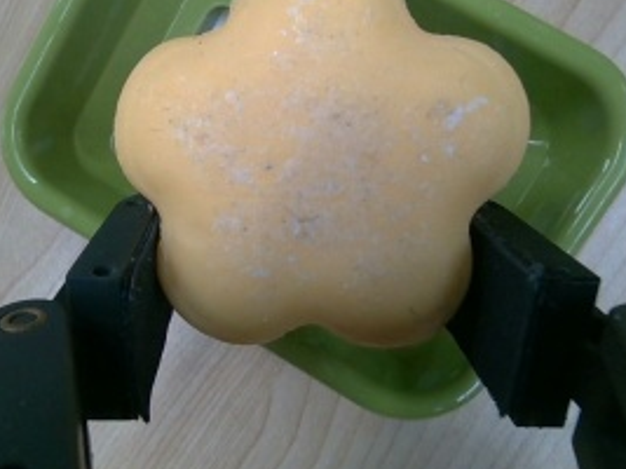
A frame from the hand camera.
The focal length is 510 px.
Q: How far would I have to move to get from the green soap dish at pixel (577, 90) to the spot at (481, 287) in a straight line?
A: Roughly 61 millimeters.
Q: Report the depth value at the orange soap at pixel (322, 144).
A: Roughly 63 millimeters.
